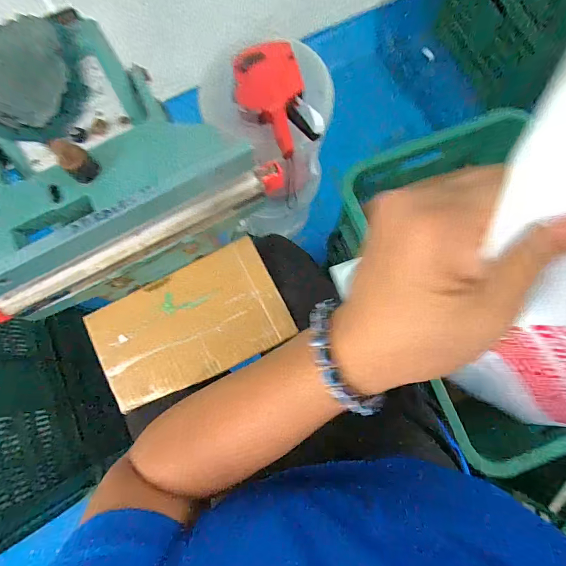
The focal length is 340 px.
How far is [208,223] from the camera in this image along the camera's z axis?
1.536 feet

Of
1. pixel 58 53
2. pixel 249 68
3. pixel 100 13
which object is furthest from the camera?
pixel 100 13

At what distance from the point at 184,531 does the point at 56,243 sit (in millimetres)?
320

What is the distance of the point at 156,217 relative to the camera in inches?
16.18

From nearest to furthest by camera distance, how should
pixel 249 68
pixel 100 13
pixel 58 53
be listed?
pixel 58 53, pixel 249 68, pixel 100 13

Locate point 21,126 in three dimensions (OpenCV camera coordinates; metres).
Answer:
(-0.312, -0.187, 0.405)

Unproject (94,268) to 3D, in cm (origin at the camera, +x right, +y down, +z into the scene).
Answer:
(-24.0, -1.8, 43.2)

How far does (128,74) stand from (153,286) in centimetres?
28.5

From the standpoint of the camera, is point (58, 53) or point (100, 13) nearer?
point (58, 53)

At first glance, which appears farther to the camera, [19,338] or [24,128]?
[19,338]

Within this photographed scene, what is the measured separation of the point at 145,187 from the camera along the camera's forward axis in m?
0.38

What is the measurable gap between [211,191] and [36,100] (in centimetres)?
22.4

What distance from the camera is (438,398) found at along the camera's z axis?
49.1 centimetres

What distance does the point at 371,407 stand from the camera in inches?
6.45

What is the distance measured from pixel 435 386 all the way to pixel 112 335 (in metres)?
0.48

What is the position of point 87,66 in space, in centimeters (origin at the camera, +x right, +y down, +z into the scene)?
(-23.5, -26.1, 40.8)

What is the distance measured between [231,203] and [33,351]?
0.59m

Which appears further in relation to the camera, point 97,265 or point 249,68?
point 249,68

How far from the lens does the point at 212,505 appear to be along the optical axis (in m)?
0.23

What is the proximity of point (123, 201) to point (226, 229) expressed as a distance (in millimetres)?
152

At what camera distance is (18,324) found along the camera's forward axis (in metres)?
0.69

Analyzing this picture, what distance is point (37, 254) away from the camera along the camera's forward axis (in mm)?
368

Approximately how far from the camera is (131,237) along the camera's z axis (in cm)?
41.9
